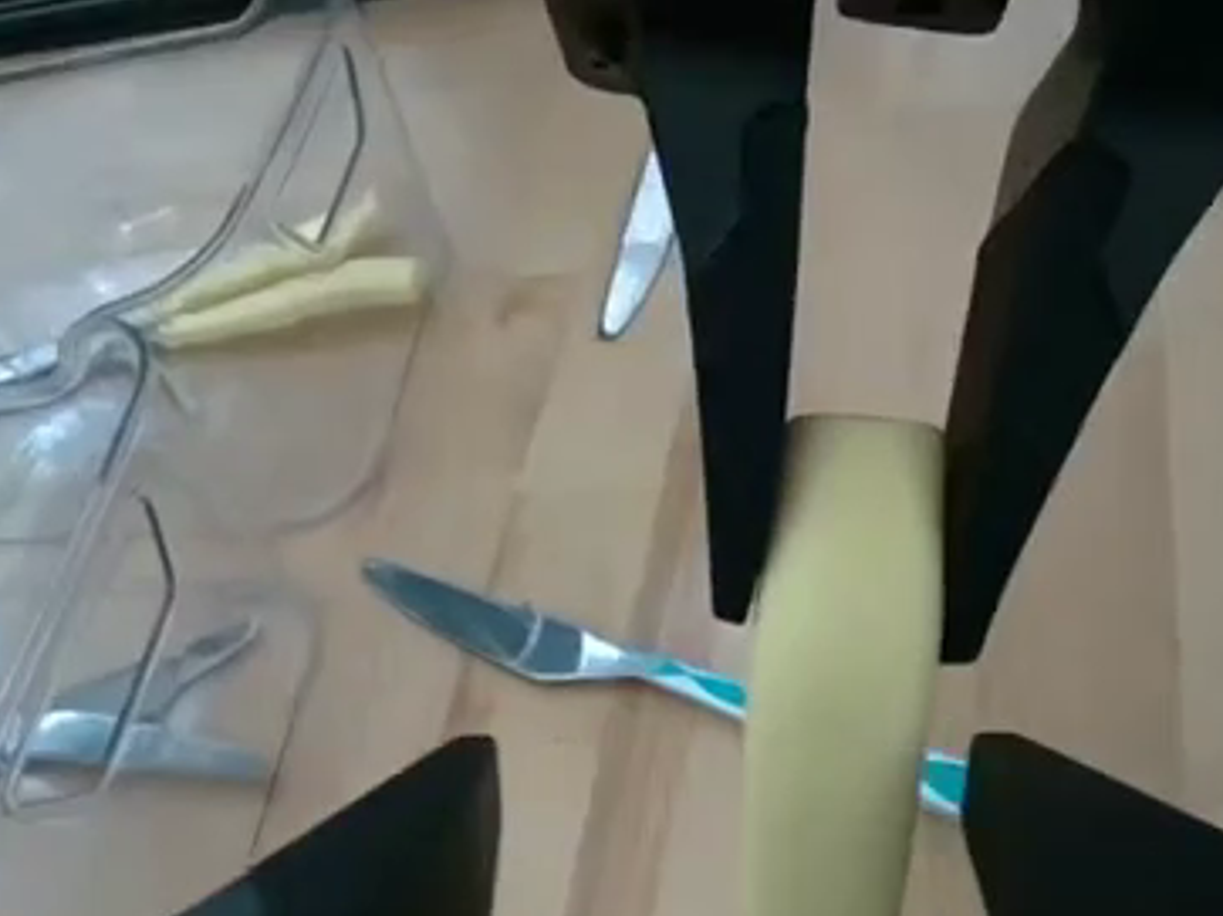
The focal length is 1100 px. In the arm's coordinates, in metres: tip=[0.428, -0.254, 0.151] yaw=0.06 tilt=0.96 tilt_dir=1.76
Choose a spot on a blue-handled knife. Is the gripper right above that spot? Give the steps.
Blue-handled knife: pixel (555, 643)
Spot straight below the gripper: (734, 819)
Error right in the picture ~ -0.060 m
Error up in the picture ~ 0.120 m
Picture right, in the arm's axes = (cos(yaw), sin(yaw)) = (cos(0.06), sin(0.06)) = (0.998, 0.060)
Picture up, in the arm's axes = (-sin(yaw), cos(yaw)) = (-0.060, 0.998)
Move = error right * picture right + error up * picture up = -0.060 * (0.998, 0.060) + 0.120 * (-0.060, 0.998) = (-0.067, 0.116) m
Target = tip + move = (0.428, -0.254) + (-0.067, 0.116) = (0.361, -0.138) m
Distance to move = sqrt((-0.067)**2 + 0.116**2) = 0.134 m
Lined up (within 0.02 m)? 0.134 >= 0.02, so no
